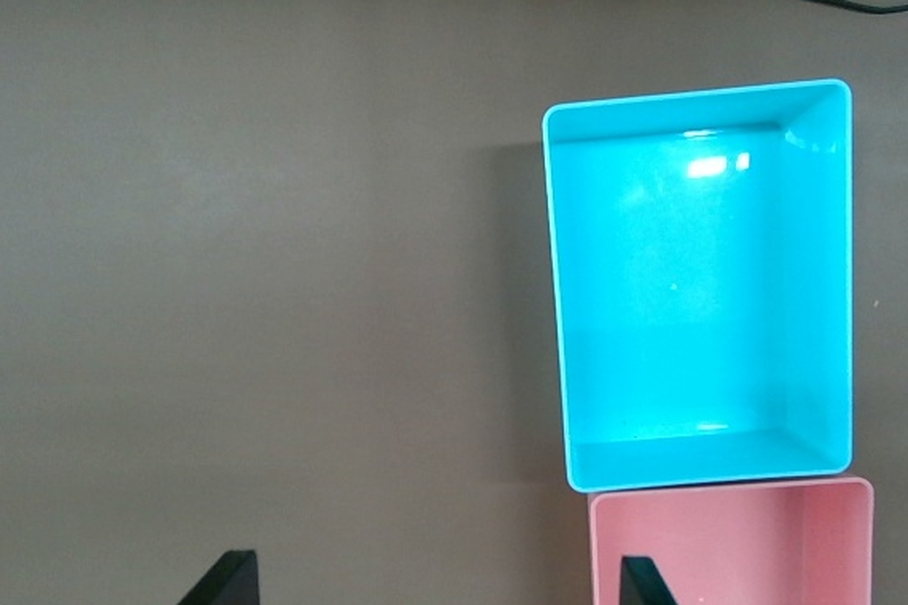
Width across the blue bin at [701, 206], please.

25.2 cm

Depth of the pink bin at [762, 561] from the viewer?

63.4 cm

